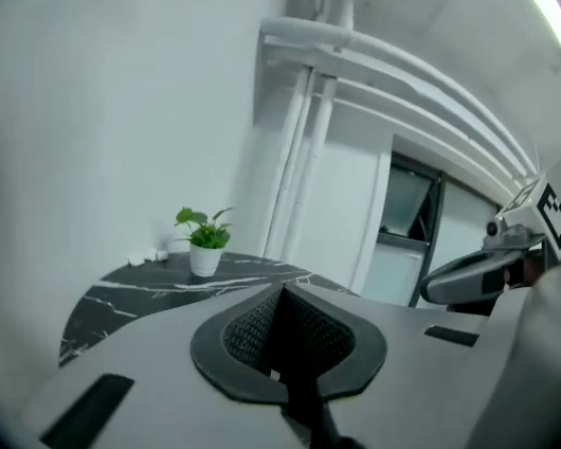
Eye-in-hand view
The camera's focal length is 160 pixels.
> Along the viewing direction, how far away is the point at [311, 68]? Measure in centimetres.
77.3
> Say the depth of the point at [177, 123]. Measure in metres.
0.388
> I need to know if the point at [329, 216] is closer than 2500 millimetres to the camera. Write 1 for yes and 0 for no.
1
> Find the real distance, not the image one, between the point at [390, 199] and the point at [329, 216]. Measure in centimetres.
88.0
